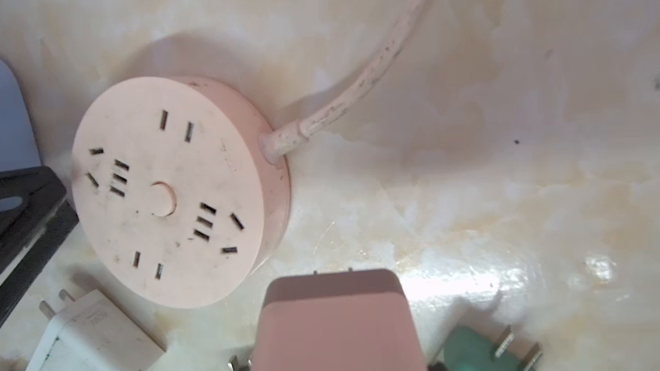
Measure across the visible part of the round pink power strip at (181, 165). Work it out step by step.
Actual size ≈ 9.9 cm
Edge pixels: (181, 78), (181, 308)
Apparent size = 308 - 78 = 230 px
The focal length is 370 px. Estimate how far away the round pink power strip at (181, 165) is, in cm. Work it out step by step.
Distance from the camera = focal length * actual size / apparent size = 370 * 9.9 / 230 = 15.9 cm
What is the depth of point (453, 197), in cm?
16.3
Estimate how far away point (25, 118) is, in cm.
20.9
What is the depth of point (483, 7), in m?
0.145
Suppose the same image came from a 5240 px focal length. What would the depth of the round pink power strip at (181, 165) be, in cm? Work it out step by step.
Distance from the camera = focal length * actual size / apparent size = 5240 * 9.9 / 230 = 225.5 cm
